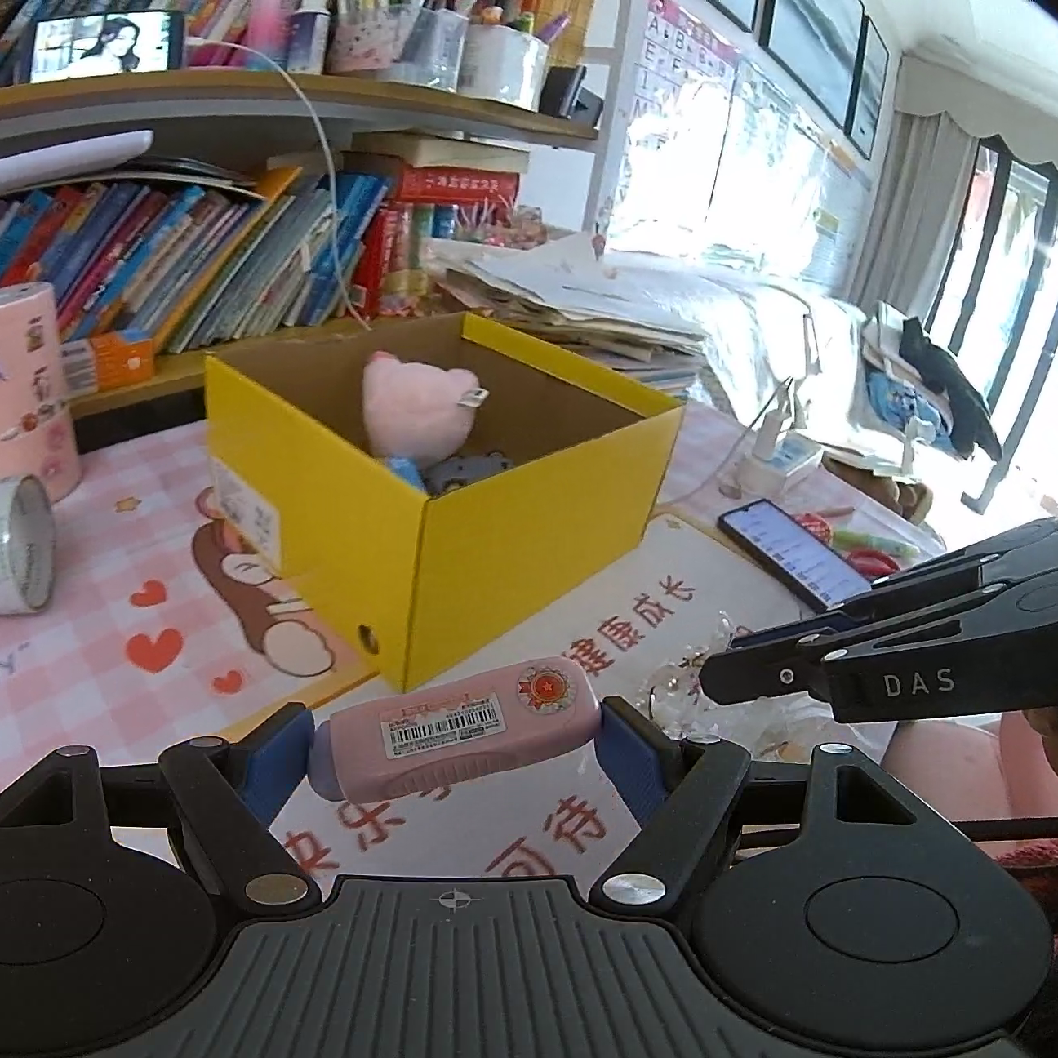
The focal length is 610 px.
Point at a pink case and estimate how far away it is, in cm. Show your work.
Location: (498, 720)
Opposite edges: (440, 687), (464, 780)
Size in pixels = √((464 - 440)² + (780 - 687)²) = 96 px
Real size ≈ 2.3 cm
Depth = focal length · real size / size in pixels = 610 · 2.3 / 96 = 14.6 cm
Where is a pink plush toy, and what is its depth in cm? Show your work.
Location: (421, 406)
Opposite edges: (363, 401), (471, 425)
Size in pixels = √((471 - 363)² + (425 - 401)²) = 111 px
Real size ≈ 7.6 cm
Depth = focal length · real size / size in pixels = 610 · 7.6 / 111 = 41.8 cm
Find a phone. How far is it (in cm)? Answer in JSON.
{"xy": [815, 572], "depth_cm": 44.0}
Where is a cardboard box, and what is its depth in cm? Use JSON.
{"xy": [416, 576], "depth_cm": 26.2}
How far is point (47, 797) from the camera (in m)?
0.075
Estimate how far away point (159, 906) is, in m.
0.054
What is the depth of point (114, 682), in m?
0.283
